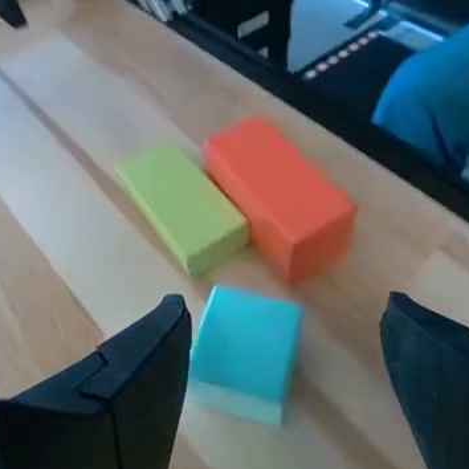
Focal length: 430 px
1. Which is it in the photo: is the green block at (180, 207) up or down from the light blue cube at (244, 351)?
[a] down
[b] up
[b] up
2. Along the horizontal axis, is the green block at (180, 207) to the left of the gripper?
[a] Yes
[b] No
[a] Yes
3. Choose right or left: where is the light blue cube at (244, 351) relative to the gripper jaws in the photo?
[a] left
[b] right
[a] left
